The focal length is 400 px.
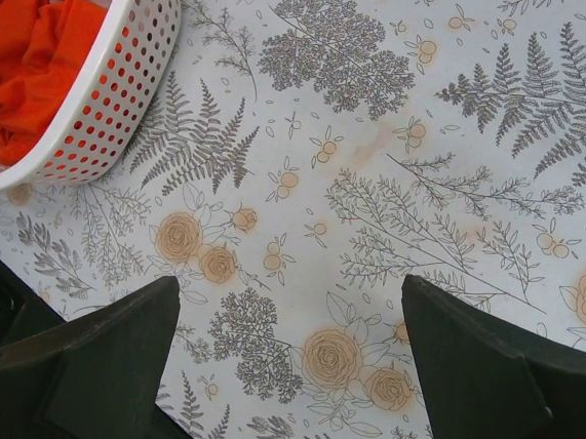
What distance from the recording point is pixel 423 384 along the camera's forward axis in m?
0.126

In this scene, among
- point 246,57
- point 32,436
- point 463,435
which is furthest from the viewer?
point 246,57

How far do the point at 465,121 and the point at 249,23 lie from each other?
0.602 ft

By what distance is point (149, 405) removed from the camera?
0.117m

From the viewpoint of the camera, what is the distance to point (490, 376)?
0.083m

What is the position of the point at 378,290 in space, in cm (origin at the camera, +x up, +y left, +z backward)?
(-4.7, -5.6, -26.6)

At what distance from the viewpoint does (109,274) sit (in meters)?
0.327

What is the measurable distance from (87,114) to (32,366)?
0.770 ft

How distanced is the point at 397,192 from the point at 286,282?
0.098 m

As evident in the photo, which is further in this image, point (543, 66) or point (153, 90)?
point (153, 90)

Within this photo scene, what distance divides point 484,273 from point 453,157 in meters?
0.078

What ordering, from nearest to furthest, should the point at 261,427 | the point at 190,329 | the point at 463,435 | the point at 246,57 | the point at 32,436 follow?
the point at 32,436, the point at 463,435, the point at 261,427, the point at 190,329, the point at 246,57

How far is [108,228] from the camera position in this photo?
33.4cm

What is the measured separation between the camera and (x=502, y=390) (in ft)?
0.254

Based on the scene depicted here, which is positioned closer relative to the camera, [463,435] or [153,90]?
[463,435]

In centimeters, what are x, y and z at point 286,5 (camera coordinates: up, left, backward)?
(16.6, 0.5, -31.8)

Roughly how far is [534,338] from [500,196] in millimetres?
188

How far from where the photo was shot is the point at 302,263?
0.283m

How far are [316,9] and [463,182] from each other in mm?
171

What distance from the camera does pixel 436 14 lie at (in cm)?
28.3

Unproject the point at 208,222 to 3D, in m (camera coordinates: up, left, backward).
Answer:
(-0.002, 0.064, -0.308)

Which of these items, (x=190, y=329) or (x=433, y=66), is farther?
(x=190, y=329)

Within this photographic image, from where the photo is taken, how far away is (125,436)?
0.330 ft
